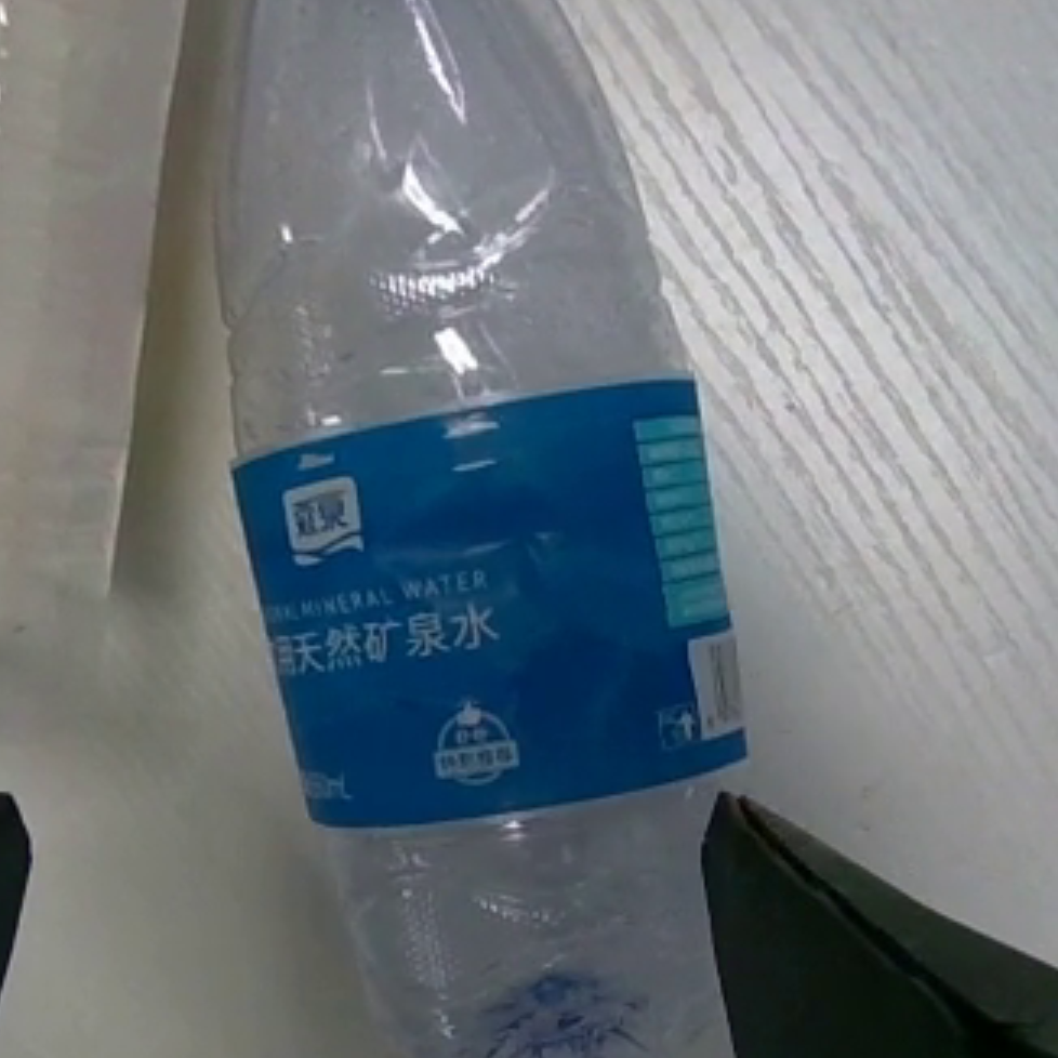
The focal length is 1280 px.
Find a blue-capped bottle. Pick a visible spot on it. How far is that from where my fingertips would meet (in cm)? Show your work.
Where the fingertips would meet: at (362, 823), depth: about 14.9 cm
Blue-capped bottle: at (468, 433), depth: about 19.5 cm
Ahead = object depth - fingertip depth = 19.5 - 14.9 = 4.6 cm
Right of the fingertips: about 1.4 cm
Down from the fingertips: about -5.5 cm
Straight-line distance = sqrt(ahead^2 + right^2 + down^2) = sqrt(4.6^2 + 1.4^2 + (-5.5)^2) = 7.3 cm
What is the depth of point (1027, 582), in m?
0.227
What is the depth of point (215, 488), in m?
0.256
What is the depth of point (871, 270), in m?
0.224
